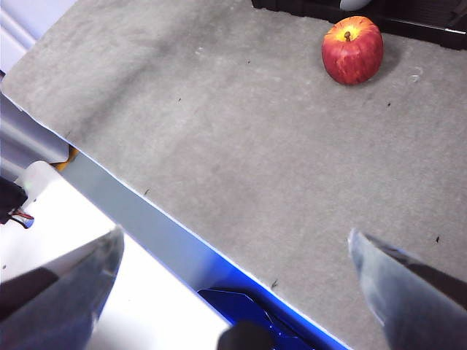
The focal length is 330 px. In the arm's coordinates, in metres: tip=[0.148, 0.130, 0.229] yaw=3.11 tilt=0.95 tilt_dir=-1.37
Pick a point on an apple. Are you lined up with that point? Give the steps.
Apple: at (352, 49)
Where the gripper would land if lowered vertically: (305, 317)
Offset right in the picture ~ 0.085 m
Offset up in the picture ~ 0.264 m
Picture right, in the arm's axes = (cos(yaw), sin(yaw)) = (cos(3.11), sin(3.11)) = (-1.000, 0.032)
Picture up, in the arm's axes = (-sin(yaw), cos(yaw)) = (-0.032, -1.000)
Move = offset right * picture right + offset up * picture up = 0.085 * (-1.000, 0.032) + 0.264 * (-0.032, -1.000) = (-0.093, -0.261) m
New position = tip + move = (0.148, 0.130) + (-0.093, -0.261) = (0.055, -0.131) m
Length of the move = sqrt((-0.093)**2 + (-0.261)**2) = 0.277 m
Lined up (within 0.02 m)? 0.277 >= 0.02, so no
